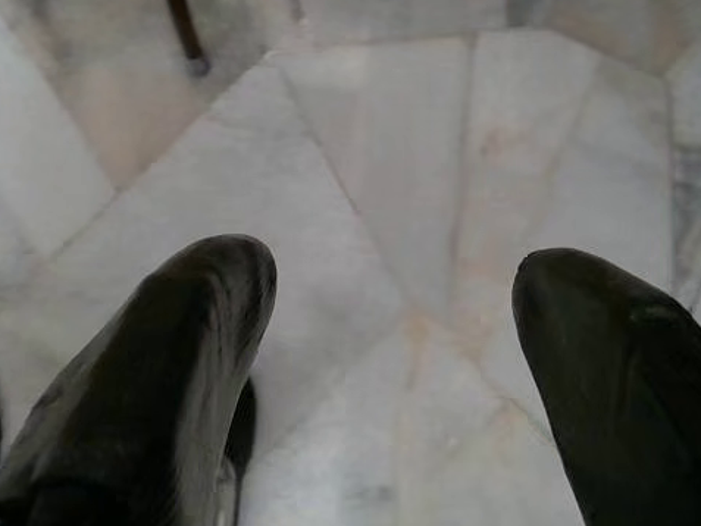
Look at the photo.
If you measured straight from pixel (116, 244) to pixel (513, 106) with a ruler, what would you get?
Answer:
~47.6 cm.
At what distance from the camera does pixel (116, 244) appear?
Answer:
~65.2 cm.
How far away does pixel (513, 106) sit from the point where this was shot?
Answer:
~67.4 cm.
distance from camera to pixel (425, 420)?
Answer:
~65.2 cm.
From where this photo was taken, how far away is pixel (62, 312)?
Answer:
~64.6 cm.
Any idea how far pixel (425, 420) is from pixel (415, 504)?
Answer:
~8.8 cm.
